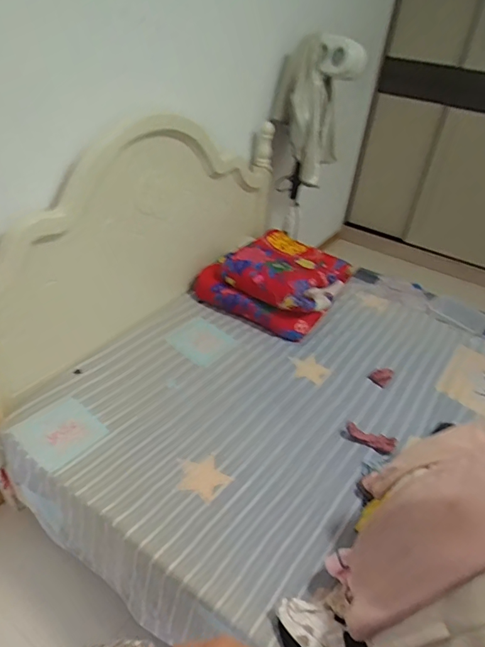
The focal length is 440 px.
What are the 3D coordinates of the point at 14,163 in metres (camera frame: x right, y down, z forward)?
(-0.644, -0.451, 1.240)

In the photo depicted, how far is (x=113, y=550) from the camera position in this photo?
1.131 metres

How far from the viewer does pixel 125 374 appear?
1.540 meters

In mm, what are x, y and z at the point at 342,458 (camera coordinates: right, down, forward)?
(294, 400, 1298)

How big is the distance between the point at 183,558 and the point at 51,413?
0.583 meters

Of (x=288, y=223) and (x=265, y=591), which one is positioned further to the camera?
(x=288, y=223)

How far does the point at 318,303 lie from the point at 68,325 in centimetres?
95.9

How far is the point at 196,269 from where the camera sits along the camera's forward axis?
200.8 centimetres

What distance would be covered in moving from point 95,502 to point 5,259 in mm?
690

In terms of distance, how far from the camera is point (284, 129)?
80.36 inches

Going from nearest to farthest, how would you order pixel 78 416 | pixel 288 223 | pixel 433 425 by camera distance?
1. pixel 78 416
2. pixel 433 425
3. pixel 288 223

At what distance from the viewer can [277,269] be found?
1.780 m

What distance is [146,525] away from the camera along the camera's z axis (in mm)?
1108

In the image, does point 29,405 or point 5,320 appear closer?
point 5,320

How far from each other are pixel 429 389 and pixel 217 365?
78.4 cm

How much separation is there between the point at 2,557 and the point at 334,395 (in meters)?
1.250

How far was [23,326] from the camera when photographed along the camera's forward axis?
4.327 ft

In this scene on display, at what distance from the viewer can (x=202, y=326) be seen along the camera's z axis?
170.9cm

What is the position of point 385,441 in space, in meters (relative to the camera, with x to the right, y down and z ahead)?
(0.448, 0.369, 1.378)

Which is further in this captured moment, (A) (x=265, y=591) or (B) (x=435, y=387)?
(B) (x=435, y=387)

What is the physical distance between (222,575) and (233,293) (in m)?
1.048

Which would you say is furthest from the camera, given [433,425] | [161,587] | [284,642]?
[433,425]

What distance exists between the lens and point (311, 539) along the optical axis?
46.63 inches
